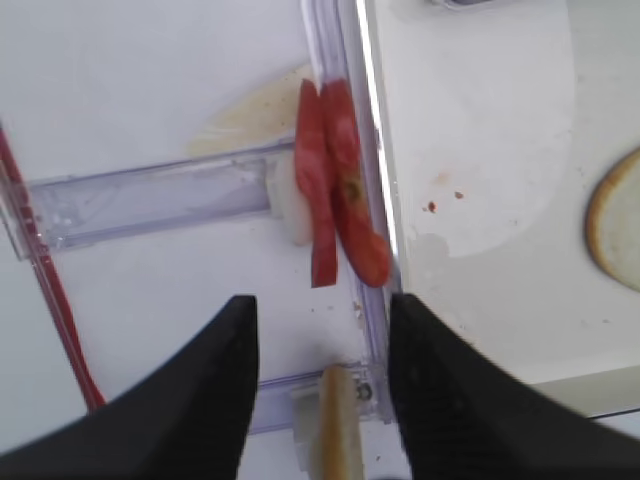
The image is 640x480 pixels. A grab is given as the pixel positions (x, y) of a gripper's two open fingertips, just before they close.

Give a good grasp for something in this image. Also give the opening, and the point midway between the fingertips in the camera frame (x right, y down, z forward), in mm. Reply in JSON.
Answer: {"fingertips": [[249, 204], [385, 167]], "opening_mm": 64, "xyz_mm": [-2, -14, 223]}

